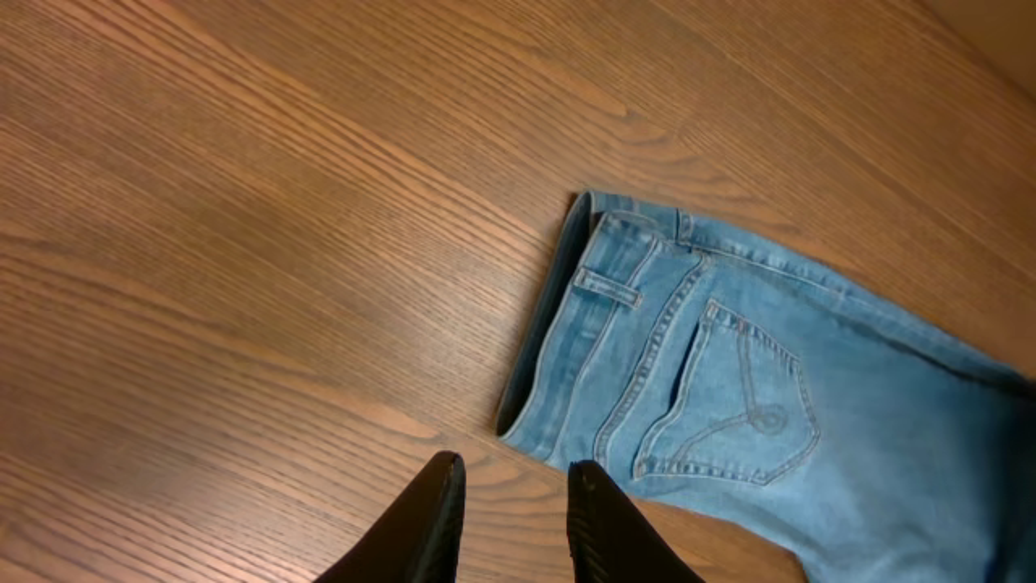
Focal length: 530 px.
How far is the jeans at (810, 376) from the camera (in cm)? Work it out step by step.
Real size ≈ 23.0 cm
Edges: (744, 526), (852, 283)
Size in pixels = √((852 - 744)² + (526 - 283)²) = 266 px
Depth = focal length × real size / size in pixels = 530 × 23.0 / 266 = 45.8 cm
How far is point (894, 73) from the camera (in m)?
0.477
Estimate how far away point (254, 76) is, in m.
0.346
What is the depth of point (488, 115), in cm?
38.4
